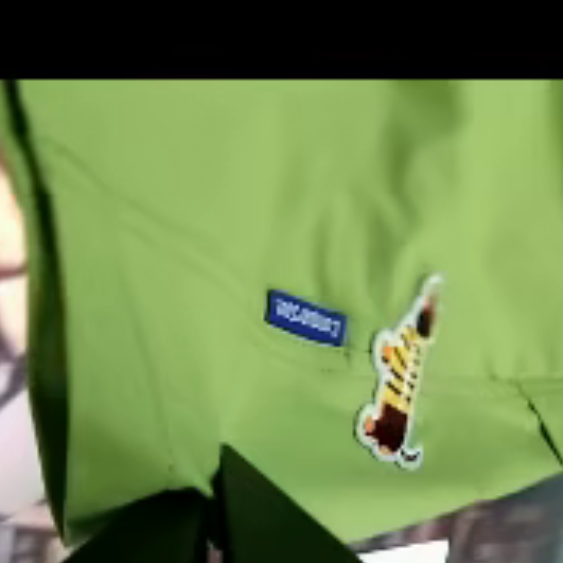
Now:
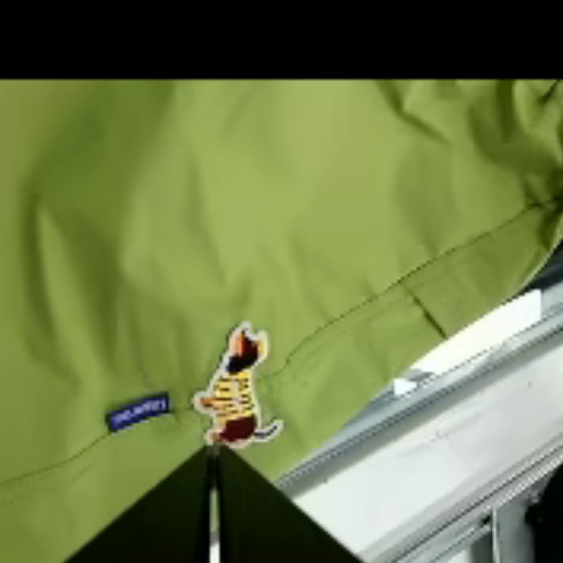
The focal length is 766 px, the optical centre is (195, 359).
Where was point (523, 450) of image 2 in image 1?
out of view
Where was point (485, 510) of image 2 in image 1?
out of view
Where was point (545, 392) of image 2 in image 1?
out of view
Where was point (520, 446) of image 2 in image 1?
out of view
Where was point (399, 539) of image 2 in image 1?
out of view
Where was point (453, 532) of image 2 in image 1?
out of view
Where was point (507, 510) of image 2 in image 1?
out of view
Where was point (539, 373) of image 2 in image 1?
out of view
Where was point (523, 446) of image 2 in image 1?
out of view
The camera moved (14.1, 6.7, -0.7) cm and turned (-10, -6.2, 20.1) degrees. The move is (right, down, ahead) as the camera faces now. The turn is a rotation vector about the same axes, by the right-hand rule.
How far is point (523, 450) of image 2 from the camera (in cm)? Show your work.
Same point in image 1: out of view, so can't triangulate
Depth by eye ≈ 55.4 cm
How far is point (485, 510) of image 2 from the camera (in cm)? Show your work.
Same point in image 1: out of view, so can't triangulate
Depth by eye ≈ 54.2 cm
